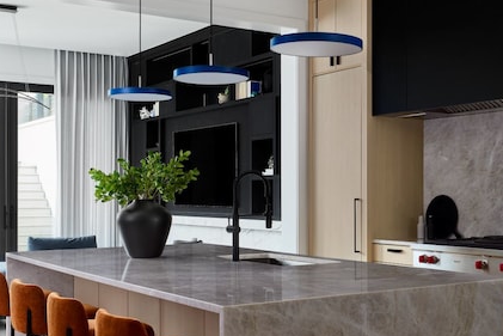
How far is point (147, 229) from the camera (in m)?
4.148
